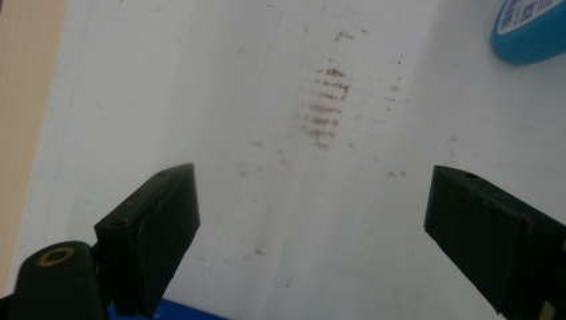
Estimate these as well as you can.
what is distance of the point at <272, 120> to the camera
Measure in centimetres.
about 27 centimetres
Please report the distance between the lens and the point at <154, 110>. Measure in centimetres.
about 28 centimetres
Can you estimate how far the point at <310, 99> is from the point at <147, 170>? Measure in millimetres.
about 172 millimetres
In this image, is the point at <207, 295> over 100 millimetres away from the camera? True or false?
true
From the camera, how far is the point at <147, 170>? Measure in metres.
about 0.28 metres
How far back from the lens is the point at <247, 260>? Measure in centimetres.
about 28 centimetres
